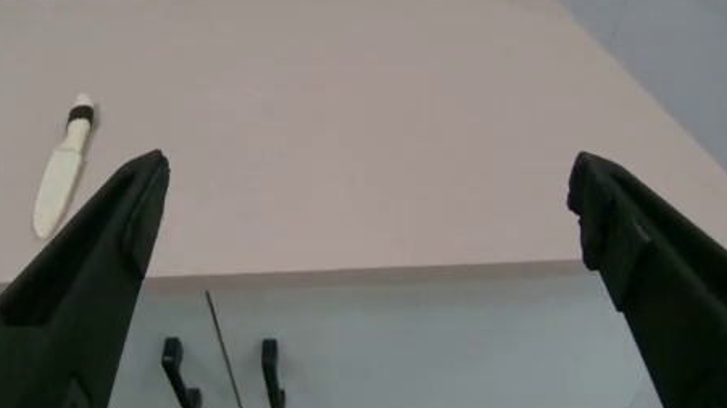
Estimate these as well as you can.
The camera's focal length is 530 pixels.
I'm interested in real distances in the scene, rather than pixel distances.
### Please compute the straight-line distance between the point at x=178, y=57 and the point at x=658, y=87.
My estimate is 0.895 m.

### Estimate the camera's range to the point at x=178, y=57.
Around 0.583 m.

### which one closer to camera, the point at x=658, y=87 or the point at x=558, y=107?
The point at x=558, y=107 is closest.

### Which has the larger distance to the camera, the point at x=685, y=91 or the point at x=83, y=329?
I'd go with the point at x=685, y=91.

